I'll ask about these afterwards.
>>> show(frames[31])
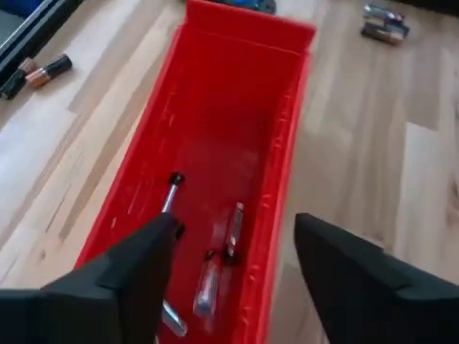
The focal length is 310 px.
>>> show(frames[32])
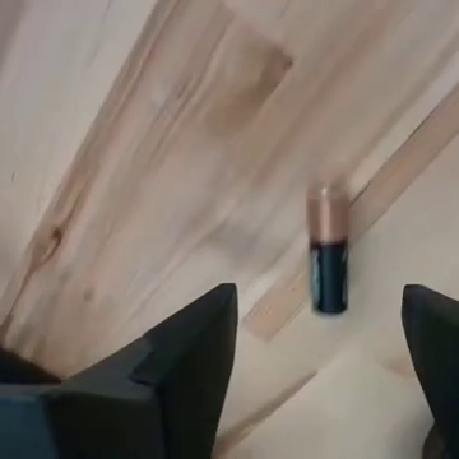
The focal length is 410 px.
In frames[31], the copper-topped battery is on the left.
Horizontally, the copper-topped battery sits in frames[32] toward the right.
